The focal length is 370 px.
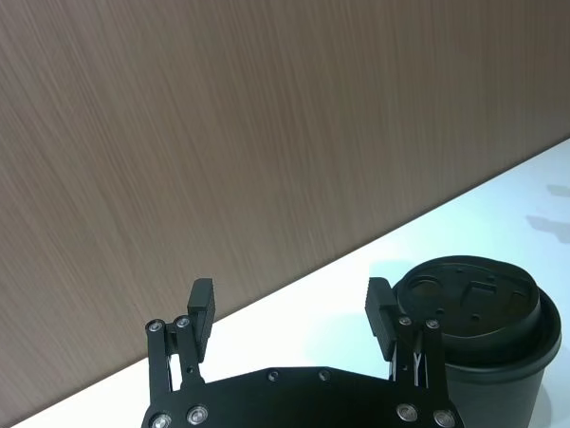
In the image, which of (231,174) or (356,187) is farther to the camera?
(356,187)

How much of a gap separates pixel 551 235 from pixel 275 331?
12.28 inches

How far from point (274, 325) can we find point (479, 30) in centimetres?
43.2

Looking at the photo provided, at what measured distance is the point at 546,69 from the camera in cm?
53.9

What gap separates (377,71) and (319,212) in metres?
0.169

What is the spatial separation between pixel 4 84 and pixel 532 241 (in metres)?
0.507

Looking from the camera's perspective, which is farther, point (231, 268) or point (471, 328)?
point (231, 268)

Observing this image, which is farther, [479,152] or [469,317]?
[479,152]

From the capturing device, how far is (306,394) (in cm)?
11.7

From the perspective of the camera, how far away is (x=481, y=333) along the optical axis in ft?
0.596

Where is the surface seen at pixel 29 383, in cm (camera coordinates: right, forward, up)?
(-24.2, 34.6, -16.1)

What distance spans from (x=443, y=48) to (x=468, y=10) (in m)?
0.055

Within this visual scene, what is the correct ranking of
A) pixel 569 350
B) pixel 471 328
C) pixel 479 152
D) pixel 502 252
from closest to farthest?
pixel 471 328 < pixel 569 350 < pixel 502 252 < pixel 479 152

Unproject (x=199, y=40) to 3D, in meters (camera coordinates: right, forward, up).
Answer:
(-0.075, 0.322, 0.151)

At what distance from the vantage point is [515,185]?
51.5 cm

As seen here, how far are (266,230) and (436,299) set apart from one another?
0.228 m

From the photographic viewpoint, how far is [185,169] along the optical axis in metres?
0.351

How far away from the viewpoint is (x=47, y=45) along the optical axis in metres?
0.276

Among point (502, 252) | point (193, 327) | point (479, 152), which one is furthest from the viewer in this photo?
point (479, 152)

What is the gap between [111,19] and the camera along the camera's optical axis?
28.9cm

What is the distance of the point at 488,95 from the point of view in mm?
503

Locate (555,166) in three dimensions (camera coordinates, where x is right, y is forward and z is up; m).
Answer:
(0.384, 0.534, 0.068)

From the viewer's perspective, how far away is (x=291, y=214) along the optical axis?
0.419 meters
